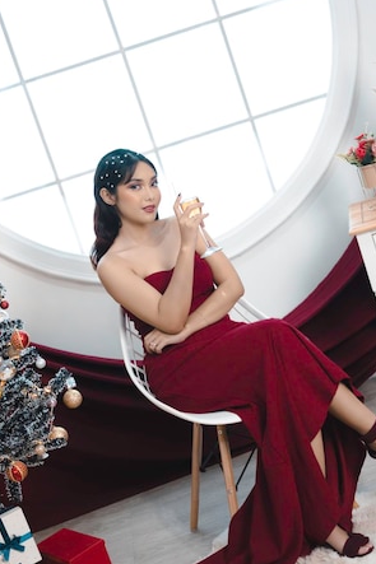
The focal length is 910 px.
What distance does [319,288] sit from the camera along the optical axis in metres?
3.79

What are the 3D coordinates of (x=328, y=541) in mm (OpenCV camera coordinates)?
(395, 733, 2563)

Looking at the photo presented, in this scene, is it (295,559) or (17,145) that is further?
(17,145)

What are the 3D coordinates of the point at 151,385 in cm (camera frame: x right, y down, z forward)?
(-12, 33, 292)

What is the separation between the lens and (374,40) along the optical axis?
3.69m

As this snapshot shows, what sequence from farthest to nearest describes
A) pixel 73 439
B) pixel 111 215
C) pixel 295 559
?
pixel 73 439 → pixel 111 215 → pixel 295 559

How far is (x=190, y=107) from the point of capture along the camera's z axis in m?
3.87

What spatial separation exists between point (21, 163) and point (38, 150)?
0.09m

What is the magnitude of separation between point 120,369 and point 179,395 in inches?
36.7

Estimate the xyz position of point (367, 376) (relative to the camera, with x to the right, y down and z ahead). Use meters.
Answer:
(0.75, 0.39, 3.79)

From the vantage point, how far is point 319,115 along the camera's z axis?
387 centimetres

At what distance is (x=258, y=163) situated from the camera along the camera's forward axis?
3899mm

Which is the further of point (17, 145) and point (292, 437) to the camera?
point (17, 145)

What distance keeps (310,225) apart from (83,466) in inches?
53.7

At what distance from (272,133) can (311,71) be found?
31 cm

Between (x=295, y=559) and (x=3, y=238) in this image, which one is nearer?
(x=295, y=559)

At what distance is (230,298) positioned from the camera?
9.60 feet

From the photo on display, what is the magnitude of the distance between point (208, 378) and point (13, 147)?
5.27ft

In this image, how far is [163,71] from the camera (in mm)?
3841

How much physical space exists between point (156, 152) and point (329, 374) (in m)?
1.58

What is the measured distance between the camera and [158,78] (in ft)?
12.6

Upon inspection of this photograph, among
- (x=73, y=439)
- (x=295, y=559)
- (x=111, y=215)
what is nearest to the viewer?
(x=295, y=559)

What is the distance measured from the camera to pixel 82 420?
363 cm
